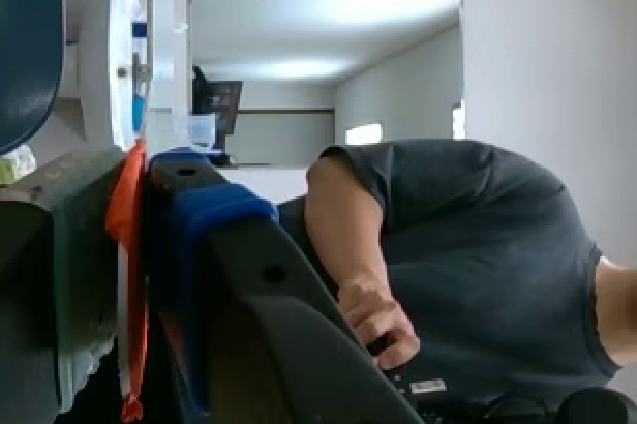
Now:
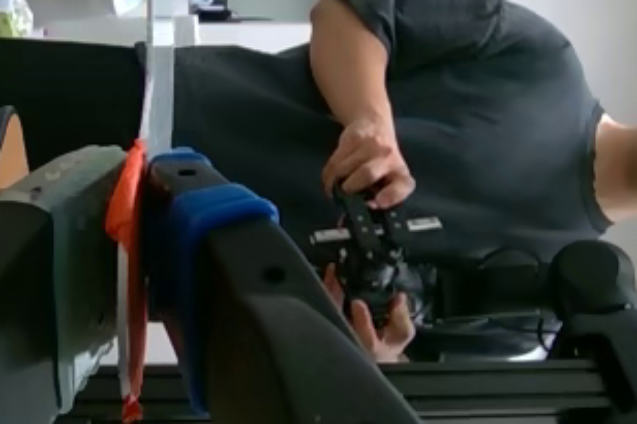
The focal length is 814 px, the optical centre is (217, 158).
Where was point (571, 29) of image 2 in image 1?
[565, 175]
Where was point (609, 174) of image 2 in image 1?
[611, 316]
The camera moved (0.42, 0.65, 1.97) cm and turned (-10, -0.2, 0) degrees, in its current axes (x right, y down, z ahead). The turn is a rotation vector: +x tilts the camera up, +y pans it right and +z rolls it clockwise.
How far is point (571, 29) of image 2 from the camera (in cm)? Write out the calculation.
Same point in image 1: (565, 175)
Lens distortion: small
Without the rotation = (565, 175) rotated by (10, 0.2, 0) degrees = (572, 32)
Disparity in y = 32 - 29 = 3 px, too small to triangulate
Depth: about 264.5 cm
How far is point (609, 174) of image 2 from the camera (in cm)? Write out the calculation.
Same point in image 1: (611, 316)
Lens distortion: small
Without the rotation = (611, 316) rotated by (10, 0.2, 0) degrees = (607, 172)
Disparity in x = 607 - 609 = -2 px, too small to triangulate
Depth: about 111.6 cm
